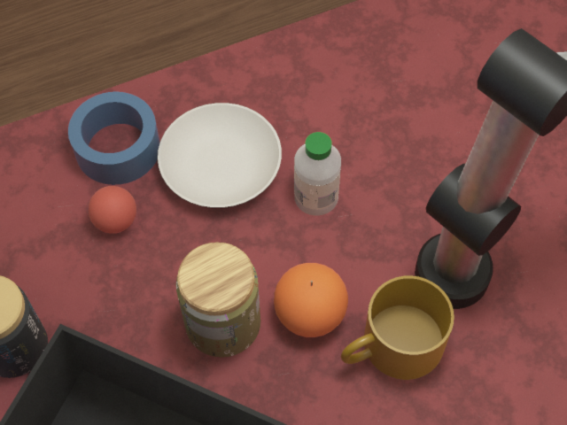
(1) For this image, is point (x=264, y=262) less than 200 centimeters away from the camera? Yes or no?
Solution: yes
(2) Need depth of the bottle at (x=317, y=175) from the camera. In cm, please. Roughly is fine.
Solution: 114 centimeters
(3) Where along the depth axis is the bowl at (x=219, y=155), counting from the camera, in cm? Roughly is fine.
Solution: 125 centimeters
